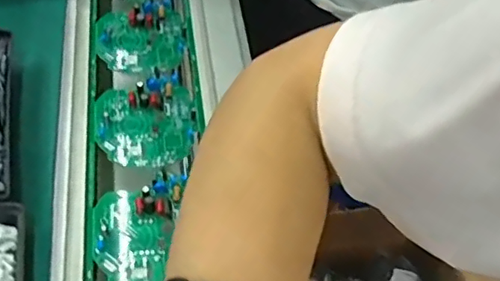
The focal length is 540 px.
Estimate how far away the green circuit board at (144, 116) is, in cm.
44.6
